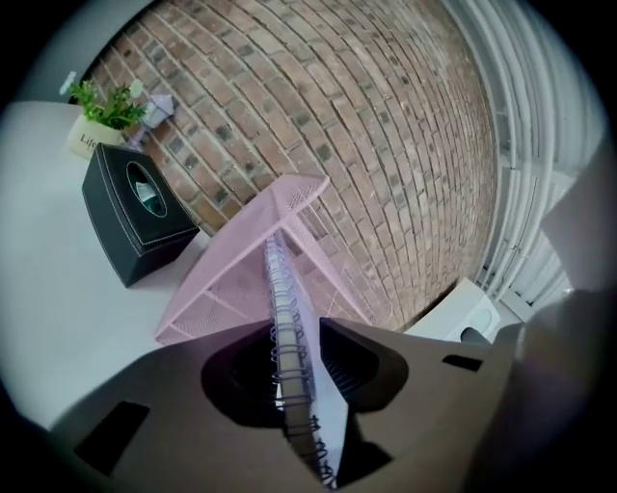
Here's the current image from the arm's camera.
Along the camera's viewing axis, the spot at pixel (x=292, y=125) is 30.2 cm out.
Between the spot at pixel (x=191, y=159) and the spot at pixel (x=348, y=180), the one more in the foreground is the spot at pixel (x=191, y=159).
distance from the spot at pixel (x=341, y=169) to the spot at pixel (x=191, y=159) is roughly 40.5 cm
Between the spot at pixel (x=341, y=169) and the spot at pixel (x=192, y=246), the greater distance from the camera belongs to the spot at pixel (x=341, y=169).
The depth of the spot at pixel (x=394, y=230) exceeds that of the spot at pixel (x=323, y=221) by 8.4 cm.
